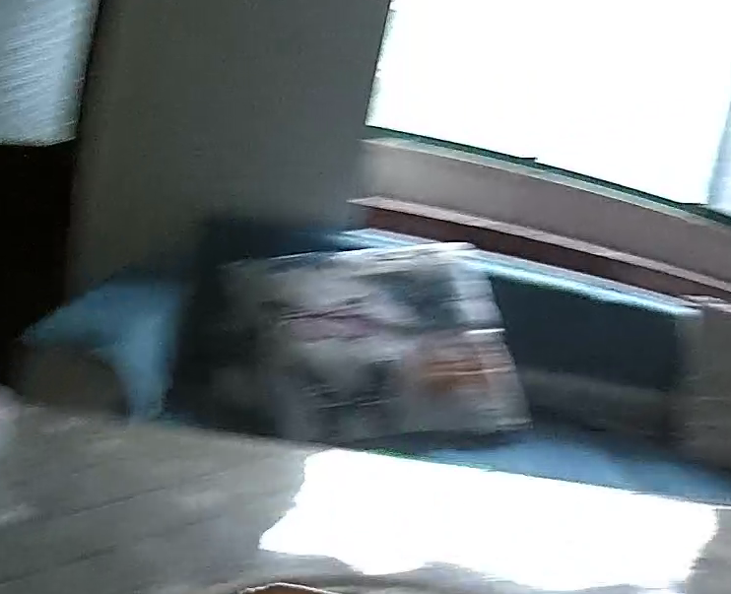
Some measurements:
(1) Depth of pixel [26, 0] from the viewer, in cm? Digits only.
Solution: 216.9
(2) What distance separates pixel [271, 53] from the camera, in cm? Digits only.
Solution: 189.4
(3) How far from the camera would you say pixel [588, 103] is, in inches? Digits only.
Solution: 104.6
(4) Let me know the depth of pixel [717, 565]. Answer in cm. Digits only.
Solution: 52.1
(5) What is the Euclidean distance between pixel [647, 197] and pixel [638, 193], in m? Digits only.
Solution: 0.041
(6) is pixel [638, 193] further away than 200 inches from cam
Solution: nope
